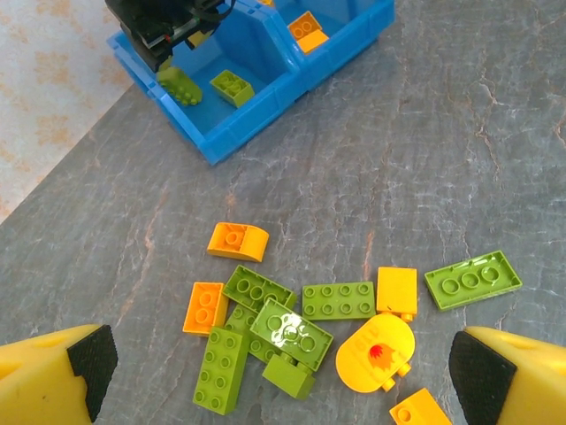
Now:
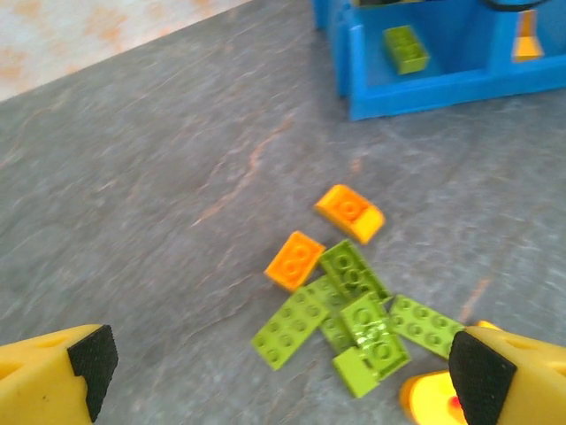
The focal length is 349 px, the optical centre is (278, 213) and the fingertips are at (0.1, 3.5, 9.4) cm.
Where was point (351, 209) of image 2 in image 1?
[235, 238]
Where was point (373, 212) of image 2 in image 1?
[253, 230]
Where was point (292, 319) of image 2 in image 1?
[216, 359]
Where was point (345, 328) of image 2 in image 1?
[266, 341]
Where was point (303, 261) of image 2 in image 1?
[212, 303]
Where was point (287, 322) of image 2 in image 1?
[214, 365]
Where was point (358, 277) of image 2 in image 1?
[262, 291]
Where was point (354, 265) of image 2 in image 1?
[254, 282]
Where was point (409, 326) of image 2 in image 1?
[321, 308]
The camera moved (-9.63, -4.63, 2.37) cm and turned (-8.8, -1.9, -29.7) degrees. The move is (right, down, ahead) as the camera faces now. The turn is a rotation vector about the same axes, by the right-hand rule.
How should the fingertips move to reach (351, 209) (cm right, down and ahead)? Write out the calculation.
Same point in image 1: (235, 238)
Lens distortion: small
Without the rotation = (235, 238) rotated by (8.8, 1.9, 29.7) degrees = (253, 165)
Disparity in x = 253 - 351 = -98 px
Pixels from centre = 253 - 278 = -25 px
Depth = (focal length · move right - pixels from centre · move ahead) / disparity = (349 · (-9.63) - (-25) · 2.37) / (-98) = (-3360.87 - (-59.25)) / (-98) = -3301.62 / (-98) = 33.7 cm
Right of the camera = (x - centre x) · depth / focal length = (351 - 278) · 33.7 / 349 = 7.0 cm
Down from the camera = (y - centre y) · depth / focal length = (209 - 213) · 33.7 / 349 = -0.4 cm
Offset = (right, down, depth) - fingertips = (7.0, -0.4, 33.7) - (0.1, 3.5, 9.4) = (6.9, -3.9, 24.3) cm
Would the fingertips close on that exact spot? no
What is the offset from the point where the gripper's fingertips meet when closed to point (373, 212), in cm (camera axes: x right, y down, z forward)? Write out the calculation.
Same point in image 1: (253, 230)
Lens distortion: small
Without the rotation = (253, 230) rotated by (8.8, 1.9, 29.7) degrees = (272, 167)
Disparity in x = 272 - 373 = -101 px
Pixels from centre = 272 - 278 = -6 px
Depth = (focal length · move right - pixels from centre · move ahead) / disparity = (349 · (-9.63) - (-6) · 2.37) / (-101) = (-3360.87 - (-14.22)) / (-101) = -3346.65 / (-101) = 33.1 cm
Right of the camera = (x - centre x) · depth / focal length = (373 - 278) · 33.1 / 349 = 9.0 cm
Down from the camera = (y - centre y) · depth / focal length = (212 - 213) · 33.1 / 349 = -0.1 cm
Offset = (right, down, depth) - fingertips = (9.0, -0.1, 33.1) - (0.1, 3.5, 9.4) = (8.9, -3.6, 23.7) cm
Would the fingertips close on that exact spot? no
